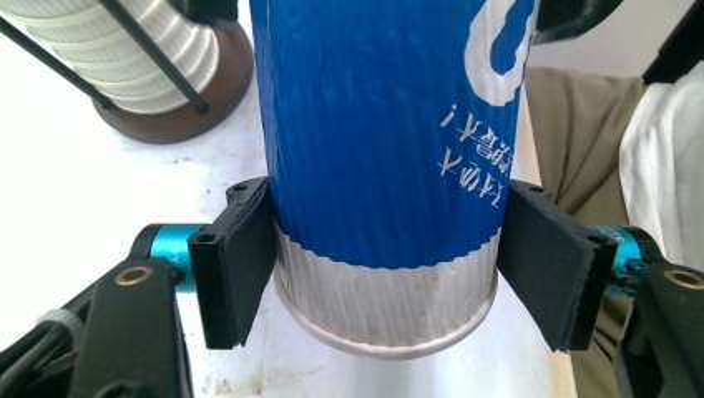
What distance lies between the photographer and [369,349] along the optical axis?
87mm

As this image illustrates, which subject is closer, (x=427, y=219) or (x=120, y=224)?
(x=427, y=219)

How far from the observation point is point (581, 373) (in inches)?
9.93

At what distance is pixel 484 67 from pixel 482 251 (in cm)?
4.5

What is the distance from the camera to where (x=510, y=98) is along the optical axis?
2.64 inches

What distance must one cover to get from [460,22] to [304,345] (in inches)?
6.55

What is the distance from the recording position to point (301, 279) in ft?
0.290

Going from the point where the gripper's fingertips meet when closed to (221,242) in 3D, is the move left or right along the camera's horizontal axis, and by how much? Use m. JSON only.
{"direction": "left", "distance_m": 0.035}

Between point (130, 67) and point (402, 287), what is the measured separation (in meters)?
0.184

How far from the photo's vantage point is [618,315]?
0.815ft

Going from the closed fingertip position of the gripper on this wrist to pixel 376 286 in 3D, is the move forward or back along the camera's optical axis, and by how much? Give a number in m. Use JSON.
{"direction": "back", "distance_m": 0.031}

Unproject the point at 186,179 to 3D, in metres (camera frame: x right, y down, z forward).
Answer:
(-0.099, -0.011, 0.217)

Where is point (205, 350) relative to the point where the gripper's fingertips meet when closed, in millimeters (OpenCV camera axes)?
(-85, 72, 70)

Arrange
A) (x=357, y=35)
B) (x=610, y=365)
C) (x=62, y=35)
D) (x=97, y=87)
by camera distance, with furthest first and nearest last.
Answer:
1. (x=610, y=365)
2. (x=97, y=87)
3. (x=62, y=35)
4. (x=357, y=35)

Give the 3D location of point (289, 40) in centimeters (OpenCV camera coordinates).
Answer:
(-1.1, -2.8, 6.5)

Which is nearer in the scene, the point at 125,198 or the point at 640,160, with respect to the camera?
the point at 125,198

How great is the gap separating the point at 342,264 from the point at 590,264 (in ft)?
0.156

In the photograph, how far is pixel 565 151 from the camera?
291 mm

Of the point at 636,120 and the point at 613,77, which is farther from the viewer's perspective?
the point at 613,77

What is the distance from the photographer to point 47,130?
23.9 cm

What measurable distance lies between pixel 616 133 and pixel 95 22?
0.352m

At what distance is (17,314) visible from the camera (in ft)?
0.648

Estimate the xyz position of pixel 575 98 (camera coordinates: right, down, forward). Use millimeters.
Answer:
(190, -84, 303)

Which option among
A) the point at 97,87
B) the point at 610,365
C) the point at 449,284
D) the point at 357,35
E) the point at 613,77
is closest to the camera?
the point at 357,35

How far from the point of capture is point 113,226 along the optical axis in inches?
8.28

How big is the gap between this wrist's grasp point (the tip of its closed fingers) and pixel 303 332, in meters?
0.099
